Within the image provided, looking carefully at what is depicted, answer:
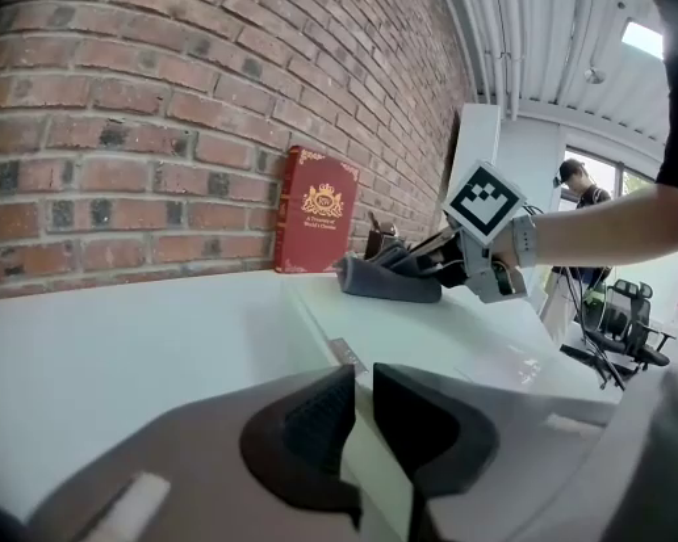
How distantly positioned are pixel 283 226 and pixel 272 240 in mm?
60

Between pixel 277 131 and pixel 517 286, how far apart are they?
50.1 cm

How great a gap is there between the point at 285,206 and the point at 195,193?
17.3 centimetres

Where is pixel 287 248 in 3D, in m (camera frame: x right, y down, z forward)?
(-0.113, -0.048, 0.428)

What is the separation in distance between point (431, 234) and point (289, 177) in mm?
1319

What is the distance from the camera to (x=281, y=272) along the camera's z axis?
1.430 feet

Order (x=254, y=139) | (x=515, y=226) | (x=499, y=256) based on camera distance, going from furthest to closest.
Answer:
(x=254, y=139) > (x=499, y=256) > (x=515, y=226)

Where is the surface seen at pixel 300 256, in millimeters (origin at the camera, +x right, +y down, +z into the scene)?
(-89, -33, 452)

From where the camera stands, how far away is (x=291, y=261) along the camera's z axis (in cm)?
44.2

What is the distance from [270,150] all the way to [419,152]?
2.697 ft

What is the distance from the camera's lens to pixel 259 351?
205 millimetres

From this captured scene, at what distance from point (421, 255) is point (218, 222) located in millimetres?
358

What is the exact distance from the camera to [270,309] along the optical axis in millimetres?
294

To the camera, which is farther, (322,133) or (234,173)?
(322,133)

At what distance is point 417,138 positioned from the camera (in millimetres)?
799

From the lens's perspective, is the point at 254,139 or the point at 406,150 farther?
the point at 406,150

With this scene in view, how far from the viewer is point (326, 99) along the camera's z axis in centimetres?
40.7

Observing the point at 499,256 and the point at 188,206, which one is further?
the point at 188,206

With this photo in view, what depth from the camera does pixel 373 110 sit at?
21.11 inches

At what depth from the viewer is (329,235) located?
480 millimetres

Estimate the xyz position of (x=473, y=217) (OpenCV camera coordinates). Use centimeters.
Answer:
(13.5, -5.5, 16.8)

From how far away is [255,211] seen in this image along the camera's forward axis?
0.399m

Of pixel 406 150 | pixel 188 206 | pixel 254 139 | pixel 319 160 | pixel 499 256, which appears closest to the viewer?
pixel 499 256
